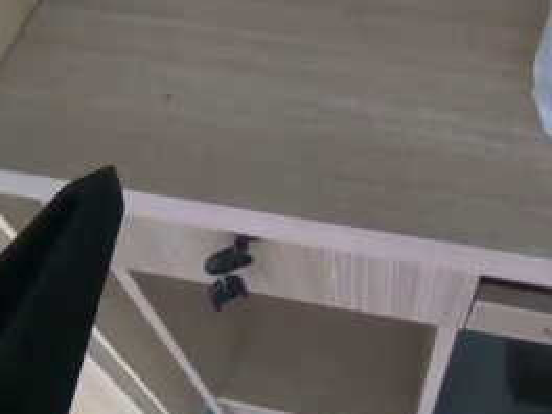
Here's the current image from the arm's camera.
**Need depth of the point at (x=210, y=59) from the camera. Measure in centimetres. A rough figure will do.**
44 centimetres

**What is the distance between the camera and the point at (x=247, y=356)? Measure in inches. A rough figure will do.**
37 inches

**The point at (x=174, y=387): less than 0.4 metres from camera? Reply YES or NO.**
NO

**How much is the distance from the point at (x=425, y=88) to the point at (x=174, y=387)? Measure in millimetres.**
598 millimetres

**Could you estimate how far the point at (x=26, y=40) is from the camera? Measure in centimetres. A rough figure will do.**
46 centimetres

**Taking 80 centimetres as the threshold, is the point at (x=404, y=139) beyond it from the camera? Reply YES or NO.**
NO

